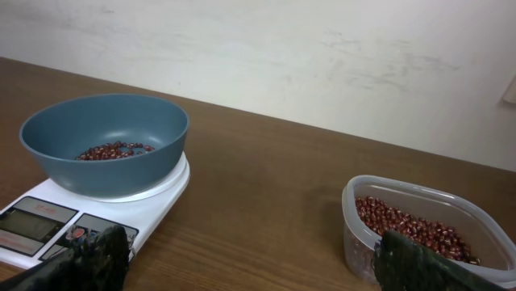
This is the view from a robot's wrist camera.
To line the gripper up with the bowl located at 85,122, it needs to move 9.0 in to the left.
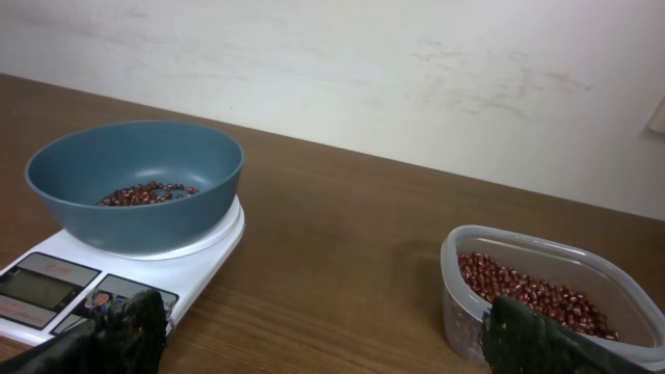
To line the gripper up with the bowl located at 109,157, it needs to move 9.0 in to the left.
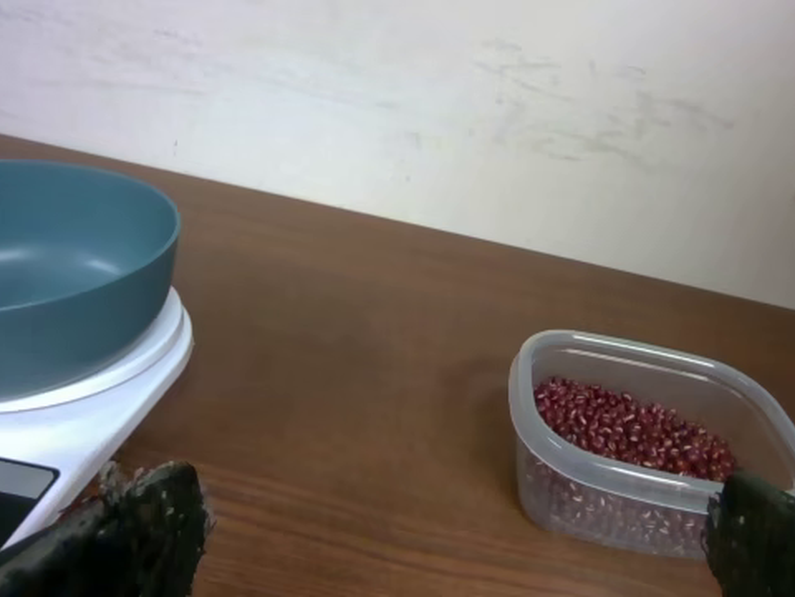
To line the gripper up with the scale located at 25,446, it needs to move 8.1 in to the left.
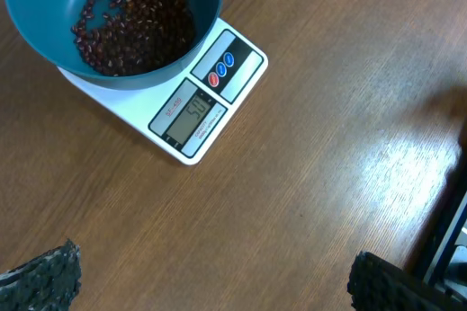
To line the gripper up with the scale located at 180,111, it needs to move 1.6 in to the left.
